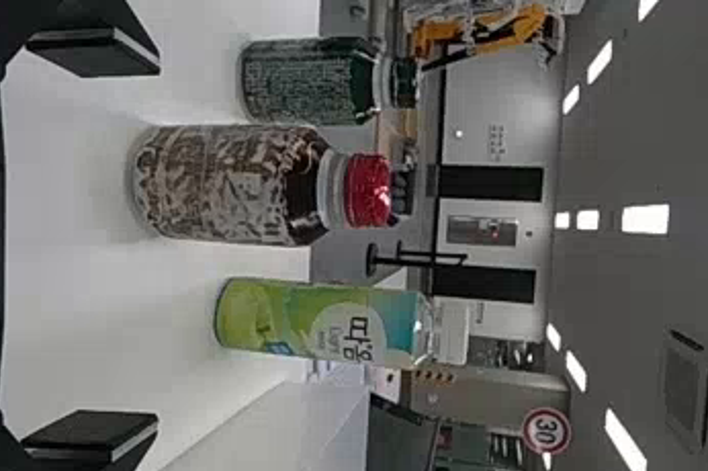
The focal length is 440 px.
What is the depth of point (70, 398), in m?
0.210
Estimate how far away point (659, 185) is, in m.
4.373
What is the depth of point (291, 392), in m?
0.424
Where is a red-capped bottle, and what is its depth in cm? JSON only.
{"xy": [240, 185], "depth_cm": 21.7}
